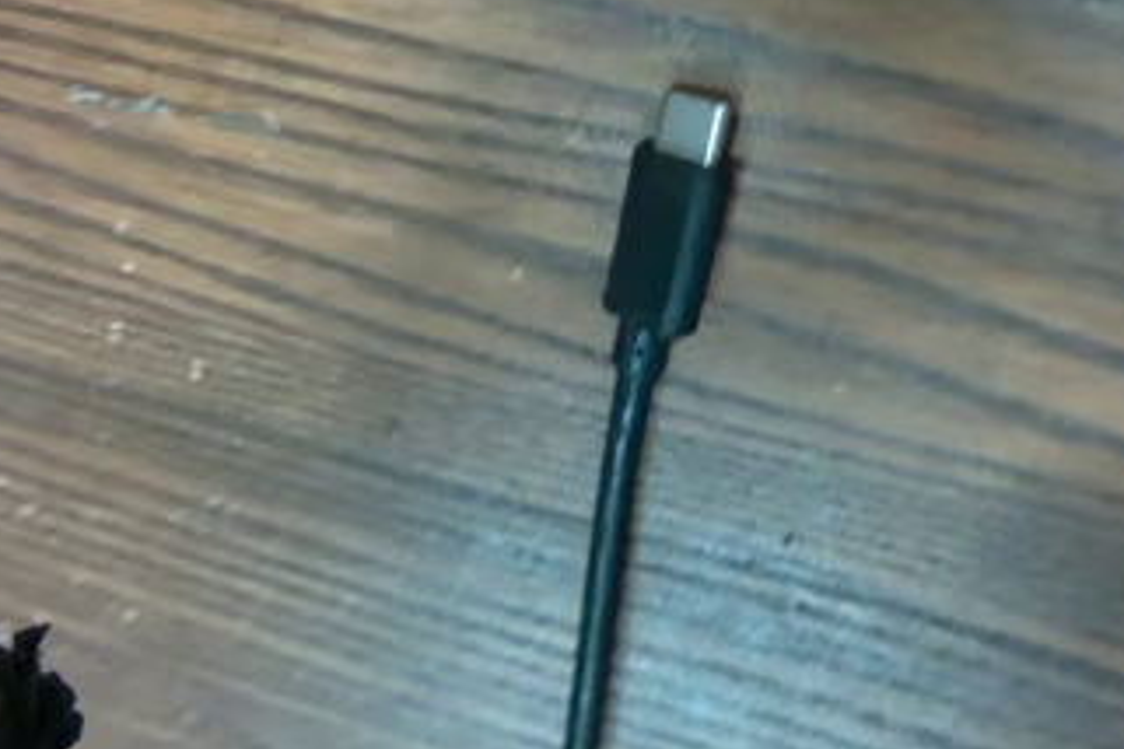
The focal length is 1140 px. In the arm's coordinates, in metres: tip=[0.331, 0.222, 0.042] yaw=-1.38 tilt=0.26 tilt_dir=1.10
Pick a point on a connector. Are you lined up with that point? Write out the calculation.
Connector: at (681, 169)
Spot straight below the gripper: (691, 461)
Gap right in the image ≈ -0.001 m
Gap up in the image ≈ 0.038 m
Image right, in the arm's axes = (cos(yaw), sin(yaw)) = (cos(-1.38), sin(-1.38)) = (0.190, -0.982)
Image up, in the arm's axes = (-sin(yaw), cos(yaw)) = (0.982, 0.190)
Move = gap right × image right + gap up × image up = -0.001 × (0.190, -0.982) + 0.038 × (0.982, 0.190) = (0.037, 0.008) m
New position = tip + move = (0.331, 0.222) + (0.037, 0.008) = (0.368, 0.230) m
Length of the move = √(0.037² + 0.008²) = 0.038 m
Lined up (within 0.02 m)? 0.038 ≥ 0.02, so no
